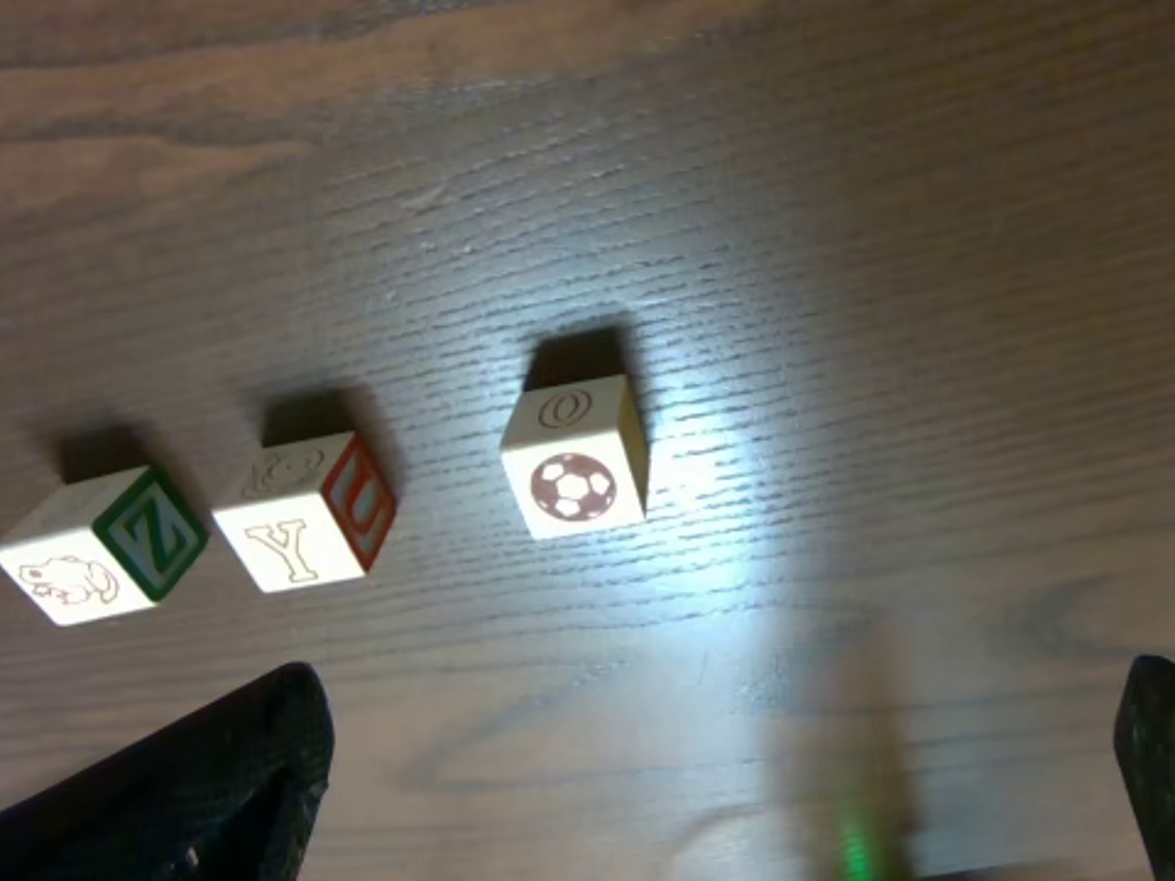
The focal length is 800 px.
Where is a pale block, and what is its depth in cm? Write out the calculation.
Pixel: (304, 512)
Edge pixels: (292, 443), (320, 582)
Apparent span = sqrt((320 - 292)**2 + (582 - 443)**2) = 142 px
Actual span ~ 3.9 cm
Depth = focal length * actual span / apparent span = 800 * 3.9 / 142 = 22.0 cm
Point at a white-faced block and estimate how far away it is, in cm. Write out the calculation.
Pixel: (576, 453)
Edge pixels: (562, 387), (587, 530)
Apparent span = sqrt((587 - 562)**2 + (530 - 387)**2) = 145 px
Actual span ~ 3.8 cm
Depth = focal length * actual span / apparent span = 800 * 3.8 / 145 = 21.0 cm
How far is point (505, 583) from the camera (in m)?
0.25
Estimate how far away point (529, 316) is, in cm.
20.6
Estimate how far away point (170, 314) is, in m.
0.20
